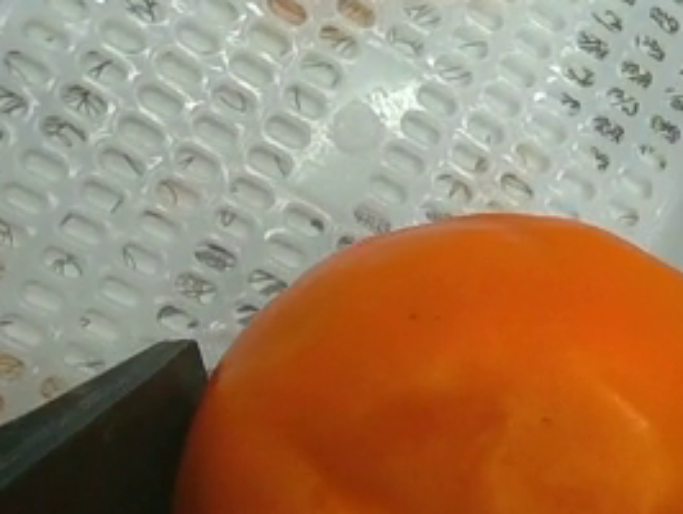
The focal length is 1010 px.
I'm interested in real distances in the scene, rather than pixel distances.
(1) If I drew a straight line from the point at (276, 471) to the point at (139, 165), how long would it be?
Solution: 6.6 inches
(2) depth of the point at (186, 50) relative to the point at (276, 471), how much more
Solution: 6.2 inches
(3) Looking at this photo, what's the depth of the point at (139, 165)?
Solution: 10.7 inches
(4) Estimate how far from the lens the point at (265, 75) is.
Solution: 10.9 inches
